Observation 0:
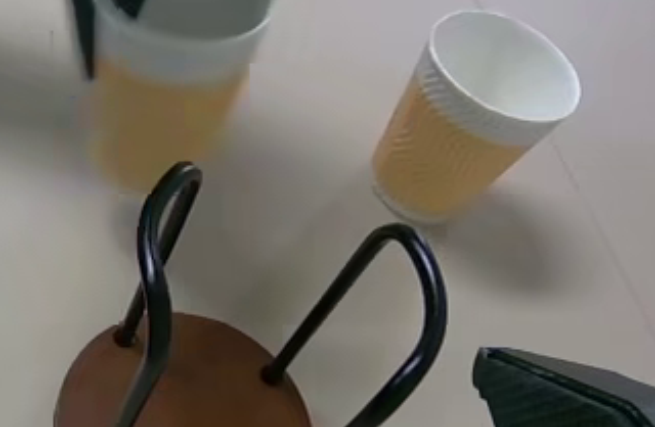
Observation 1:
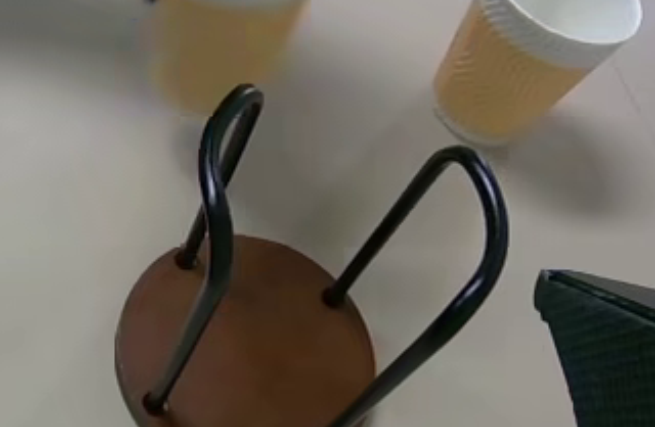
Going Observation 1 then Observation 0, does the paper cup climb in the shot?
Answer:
no
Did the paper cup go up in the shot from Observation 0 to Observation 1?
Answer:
yes
